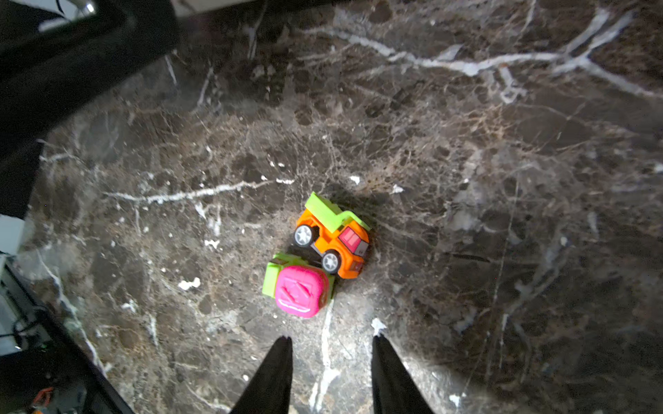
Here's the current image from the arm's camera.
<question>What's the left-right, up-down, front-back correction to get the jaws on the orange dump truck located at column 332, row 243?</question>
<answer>0.002m right, then 0.014m up, then 0.049m forward</answer>
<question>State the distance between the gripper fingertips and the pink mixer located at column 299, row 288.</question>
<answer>0.041m</answer>
